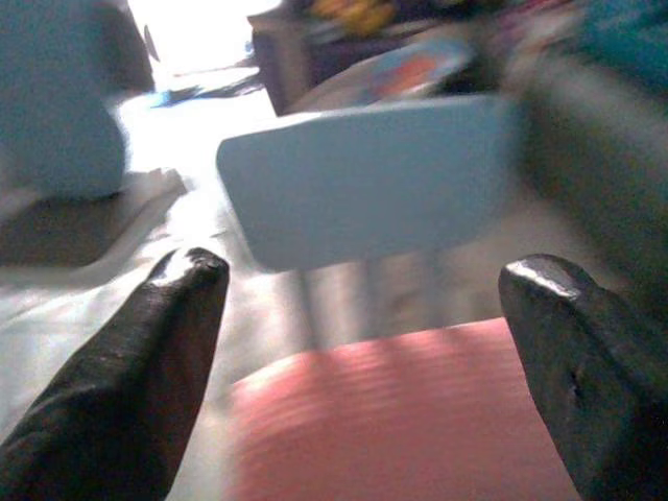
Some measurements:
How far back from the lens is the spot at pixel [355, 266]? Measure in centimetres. 56.2 cm.
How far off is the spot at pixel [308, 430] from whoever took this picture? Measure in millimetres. 488 mm.
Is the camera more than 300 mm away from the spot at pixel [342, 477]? Yes.
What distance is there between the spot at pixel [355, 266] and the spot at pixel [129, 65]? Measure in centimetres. 62.6 cm.
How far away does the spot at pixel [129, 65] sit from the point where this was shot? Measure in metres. 0.820 m.
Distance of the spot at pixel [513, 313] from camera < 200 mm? Yes.
